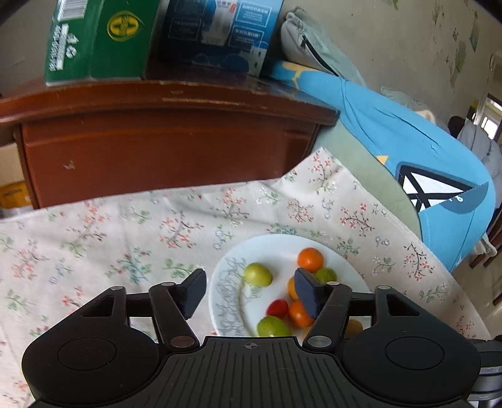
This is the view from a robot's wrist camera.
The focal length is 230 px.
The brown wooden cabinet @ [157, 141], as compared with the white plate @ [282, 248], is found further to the left in the image.
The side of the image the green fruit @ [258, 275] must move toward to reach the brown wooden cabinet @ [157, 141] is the left.
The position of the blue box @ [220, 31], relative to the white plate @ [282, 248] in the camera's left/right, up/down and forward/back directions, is 4.1 in left, 16.5 in up and 2.6 in forward.
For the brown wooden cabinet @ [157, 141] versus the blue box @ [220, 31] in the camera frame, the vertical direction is down.
